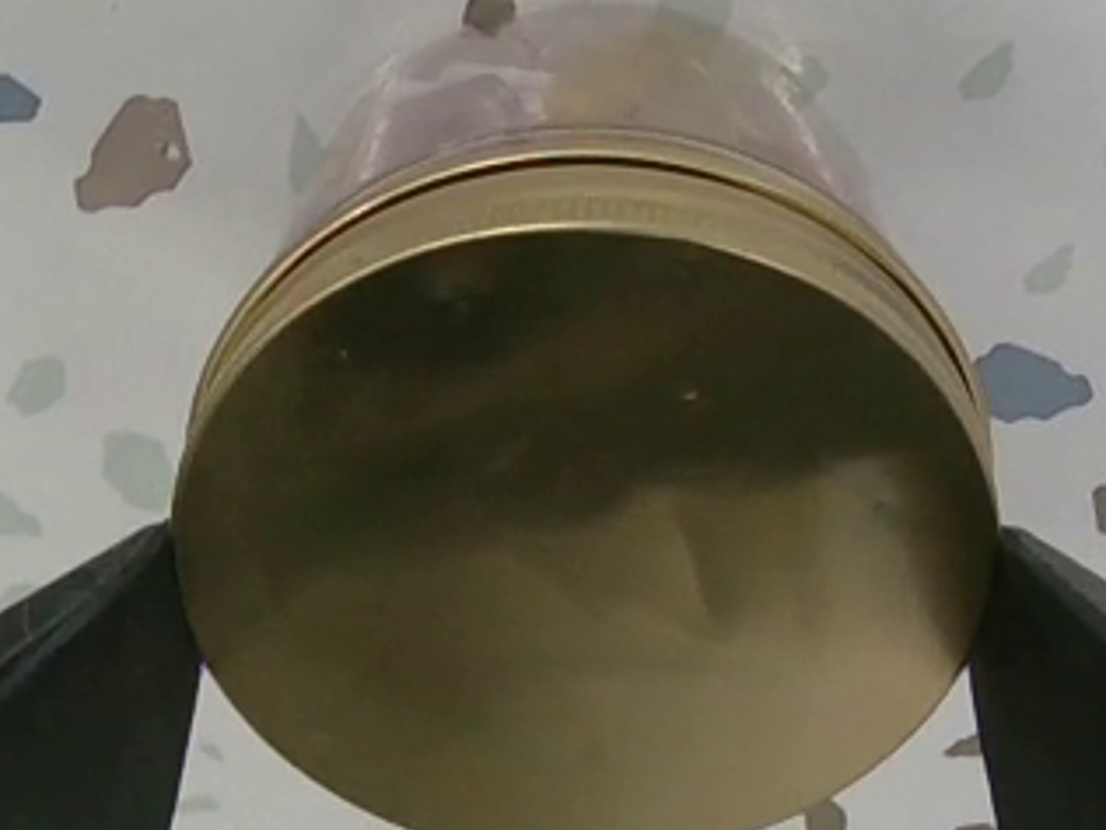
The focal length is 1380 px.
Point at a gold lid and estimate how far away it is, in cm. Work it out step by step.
Location: (589, 516)
Opposite edges: (185, 569), (983, 443)
Size in pixels = sqrt((983 - 185)^2 + (569 - 443)^2) = 808 px
True size ≈ 7.7 cm
Depth = focal length * true size / size in pixels = 1380 * 7.7 / 808 = 13.2 cm
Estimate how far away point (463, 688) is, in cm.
14.0
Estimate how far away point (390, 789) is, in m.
0.148
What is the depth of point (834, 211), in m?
0.131
